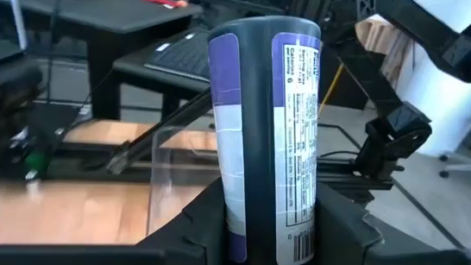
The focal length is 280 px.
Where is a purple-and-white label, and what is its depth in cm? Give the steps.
Position in the image: (224, 66)
Edge pixels: (223, 35), (233, 261)
Size in the image = sqrt((233 - 223)^2 + (261 - 35)^2) = 226 px
Real size ≈ 6.5 cm
Distance from the camera = focal length * real size / size in the image = 280 * 6.5 / 226 = 8.1 cm
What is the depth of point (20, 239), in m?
0.298
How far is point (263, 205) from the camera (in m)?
0.077
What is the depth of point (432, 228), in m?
1.720
